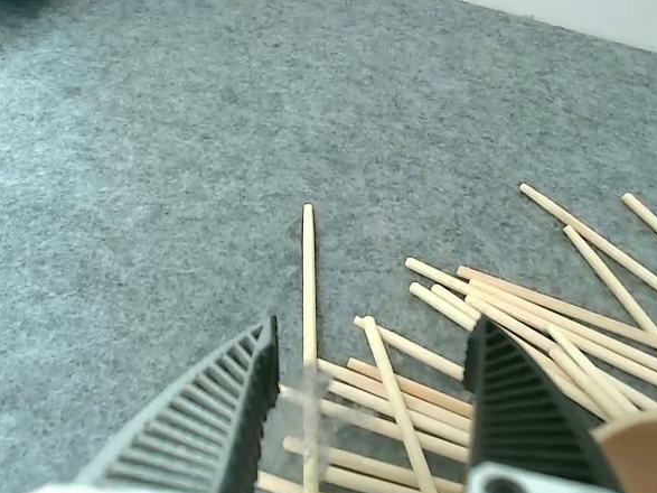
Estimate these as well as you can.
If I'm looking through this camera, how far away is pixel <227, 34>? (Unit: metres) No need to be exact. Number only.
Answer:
0.35
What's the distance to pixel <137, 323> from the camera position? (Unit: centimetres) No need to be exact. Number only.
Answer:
22
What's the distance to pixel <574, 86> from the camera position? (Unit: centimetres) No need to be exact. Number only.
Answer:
36
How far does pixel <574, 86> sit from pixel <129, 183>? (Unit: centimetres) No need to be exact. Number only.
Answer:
30
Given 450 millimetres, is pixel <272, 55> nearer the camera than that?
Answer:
yes
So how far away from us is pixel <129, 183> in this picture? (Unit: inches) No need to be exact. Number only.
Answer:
10
